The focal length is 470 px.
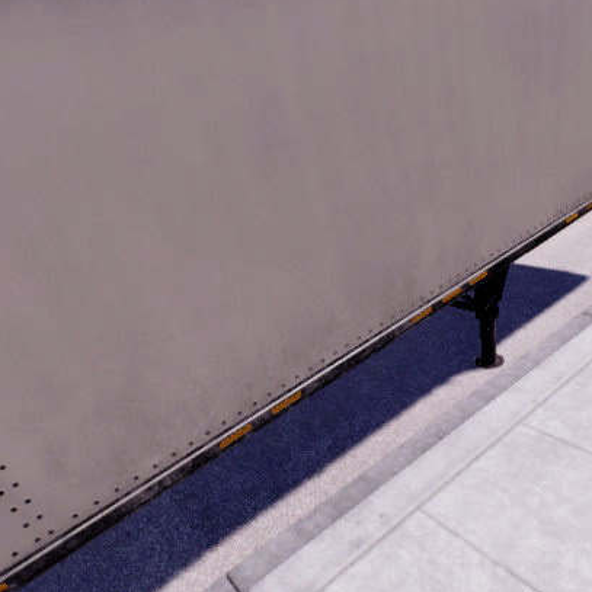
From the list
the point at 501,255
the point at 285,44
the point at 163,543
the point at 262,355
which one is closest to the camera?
the point at 285,44

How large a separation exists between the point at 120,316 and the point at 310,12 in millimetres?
1989

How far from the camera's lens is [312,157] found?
297cm

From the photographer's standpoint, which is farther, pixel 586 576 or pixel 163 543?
pixel 163 543

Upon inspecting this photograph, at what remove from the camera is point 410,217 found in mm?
3573

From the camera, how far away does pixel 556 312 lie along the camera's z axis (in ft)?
19.3

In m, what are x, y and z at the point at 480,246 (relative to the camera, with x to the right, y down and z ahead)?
(1.66, -0.42, 4.16)

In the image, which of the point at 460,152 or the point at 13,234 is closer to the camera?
the point at 13,234

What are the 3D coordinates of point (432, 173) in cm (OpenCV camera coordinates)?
(105, -91, 362)

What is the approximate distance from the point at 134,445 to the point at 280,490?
67.9 inches

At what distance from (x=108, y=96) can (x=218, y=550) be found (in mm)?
3126

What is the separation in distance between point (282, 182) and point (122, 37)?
3.46 feet

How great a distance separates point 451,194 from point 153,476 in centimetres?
302

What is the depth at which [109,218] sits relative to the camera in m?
2.36

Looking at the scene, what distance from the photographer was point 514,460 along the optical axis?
3.37 m

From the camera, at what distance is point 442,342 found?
5.73 meters

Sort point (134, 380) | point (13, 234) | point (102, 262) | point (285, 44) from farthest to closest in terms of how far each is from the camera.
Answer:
point (285, 44)
point (134, 380)
point (102, 262)
point (13, 234)

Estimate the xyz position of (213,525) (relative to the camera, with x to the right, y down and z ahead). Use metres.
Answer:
(-0.68, 1.91, 3.70)

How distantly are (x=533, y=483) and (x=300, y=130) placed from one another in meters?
2.85

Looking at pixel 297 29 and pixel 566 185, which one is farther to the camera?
pixel 566 185

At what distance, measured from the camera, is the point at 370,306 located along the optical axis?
351 cm

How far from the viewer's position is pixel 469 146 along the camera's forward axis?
149 inches

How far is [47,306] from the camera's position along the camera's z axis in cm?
226
